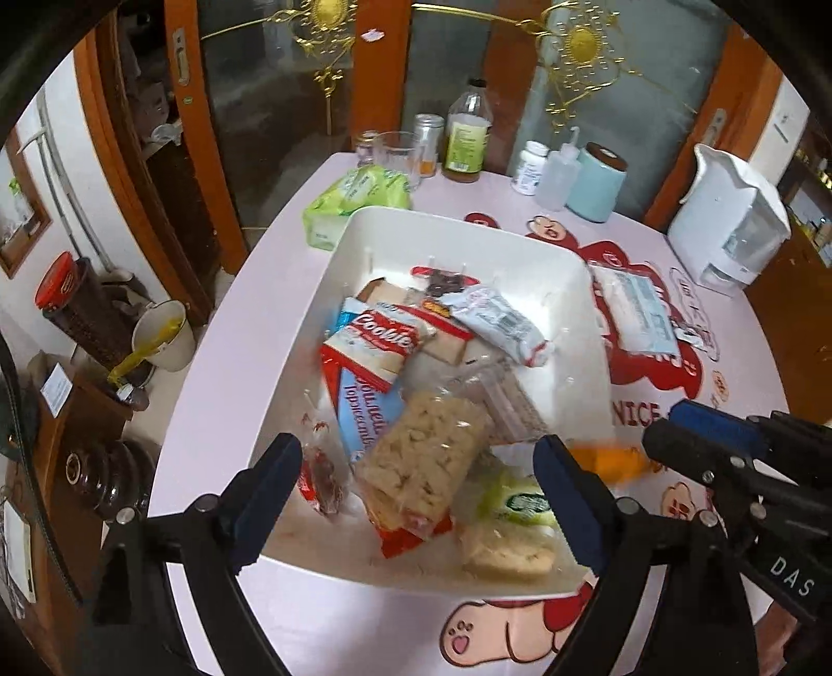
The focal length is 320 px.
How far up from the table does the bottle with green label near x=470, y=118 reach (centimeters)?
Its top is 17cm up.
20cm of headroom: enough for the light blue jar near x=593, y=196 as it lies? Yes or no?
yes
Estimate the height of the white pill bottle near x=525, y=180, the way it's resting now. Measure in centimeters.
I'd say 10cm.
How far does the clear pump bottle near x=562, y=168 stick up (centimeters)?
It stands 12cm high.
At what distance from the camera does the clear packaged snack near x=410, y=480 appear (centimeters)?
I'd say 19cm.
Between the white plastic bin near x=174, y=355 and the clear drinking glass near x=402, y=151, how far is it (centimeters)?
Looks like 108cm.
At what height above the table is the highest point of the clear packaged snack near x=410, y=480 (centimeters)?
It reaches 7cm.
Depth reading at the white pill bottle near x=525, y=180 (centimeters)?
49cm.
